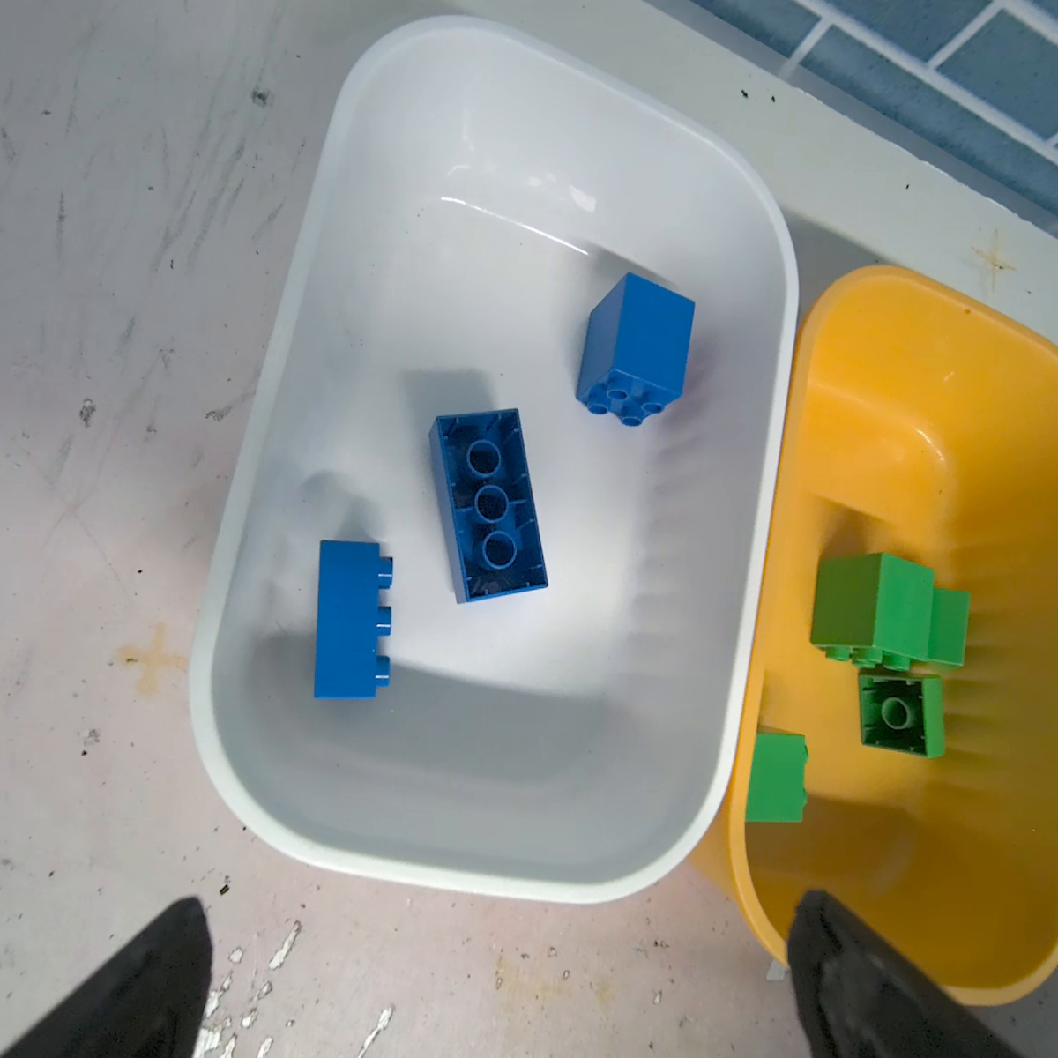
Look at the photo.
With x increasing rightward in the image, would sorting the list [the green lego at (780, 751), the blue brick at (480, 468)] by descending x leave it unchanged? Answer in JSON.
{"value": "yes"}
If x runs from the photo's left edge rightward, is the blue brick at (480, 468)'s x minus the green lego at (780, 751)'s x positive? Answer in JSON.
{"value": "no"}
